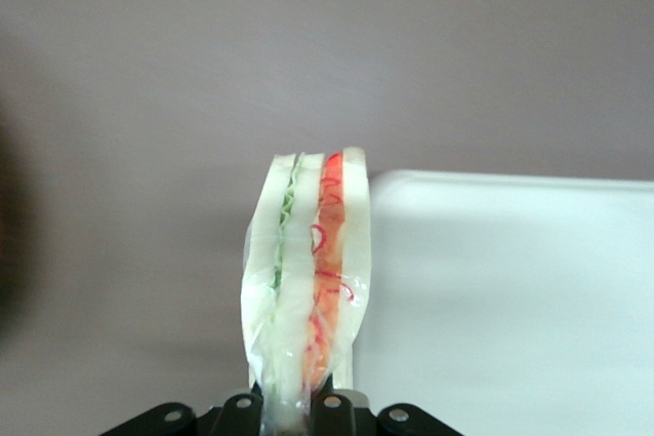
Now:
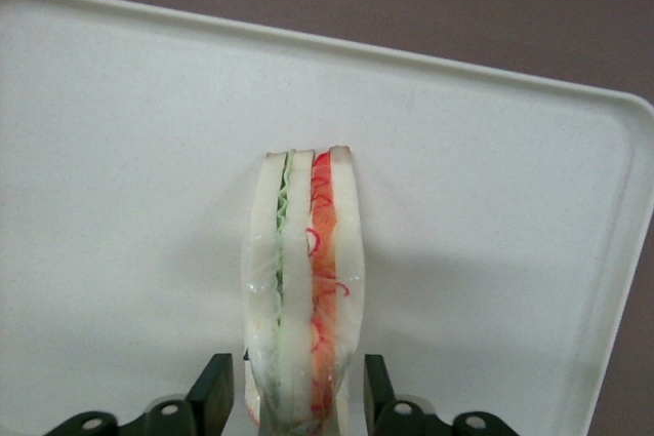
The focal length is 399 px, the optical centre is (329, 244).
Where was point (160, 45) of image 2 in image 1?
[506, 198]
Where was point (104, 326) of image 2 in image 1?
[455, 395]
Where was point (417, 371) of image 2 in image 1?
out of view
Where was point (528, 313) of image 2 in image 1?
out of view
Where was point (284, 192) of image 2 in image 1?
moved
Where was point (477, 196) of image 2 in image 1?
out of view
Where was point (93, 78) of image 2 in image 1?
[458, 227]
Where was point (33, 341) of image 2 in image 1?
hidden
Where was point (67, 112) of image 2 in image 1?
[438, 252]
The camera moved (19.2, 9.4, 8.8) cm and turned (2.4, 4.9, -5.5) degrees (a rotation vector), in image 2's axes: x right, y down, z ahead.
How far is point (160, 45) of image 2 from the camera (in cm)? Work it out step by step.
Same point in image 1: (506, 198)
Lens distortion: small
With the camera's turn undone = (506, 198) rotated by (-2.4, -4.9, 5.5) degrees = (469, 231)
Parallax in x = 469 - 160 = 309 px
Pixels from centre = 469 - 329 = 140 px
Depth = (focal length * move right - pixels from centre * move ahead) / parallax = (399 * 19.2 - 140 * 8.8) / 309 = (7660.8 - 1232) / 309 = 6428.8 / 309 = 20.8 cm
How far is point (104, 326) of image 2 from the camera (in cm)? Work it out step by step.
Same point in image 1: (455, 395)
Lens distortion: small
With the camera's turn undone = (455, 395) rotated by (-2.4, -4.9, 5.5) degrees = (405, 421)
Parallax in x = 405 - 104 = 301 px
Pixels from centre = 405 - 329 = 76 px
Depth = (focal length * move right - pixels from centre * move ahead) / parallax = (399 * 19.2 - 76 * 8.8) / 301 = (7660.8 - 668.8) / 301 = 6992 / 301 = 23.2 cm
